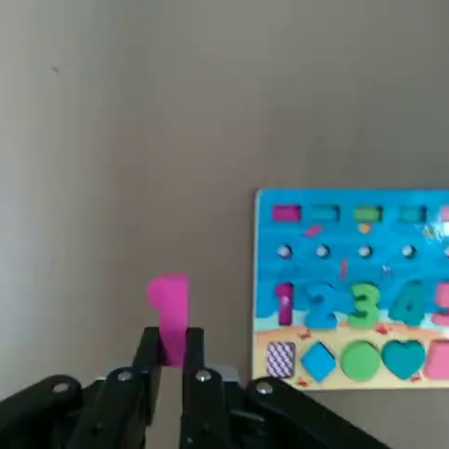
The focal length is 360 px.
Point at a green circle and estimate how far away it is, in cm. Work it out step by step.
Pixel: (359, 359)
Edge pixels: (346, 375), (374, 346)
Apparent size = sqrt((374 - 346)^2 + (375 - 346)^2) = 40 px
Actual size: about 3.5 cm
Distance = focal length * actual size / apparent size = 360 * 3.5 / 40 = 31.5 cm
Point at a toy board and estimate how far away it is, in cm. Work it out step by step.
Pixel: (372, 282)
Edge pixels: (372, 190), (372, 387)
Apparent size = 387 - 190 = 197 px
Actual size: about 17.6 cm
Distance = focal length * actual size / apparent size = 360 * 17.6 / 197 = 32.2 cm
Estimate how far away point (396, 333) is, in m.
0.318
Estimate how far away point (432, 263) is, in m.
0.312
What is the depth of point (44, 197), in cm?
30.0
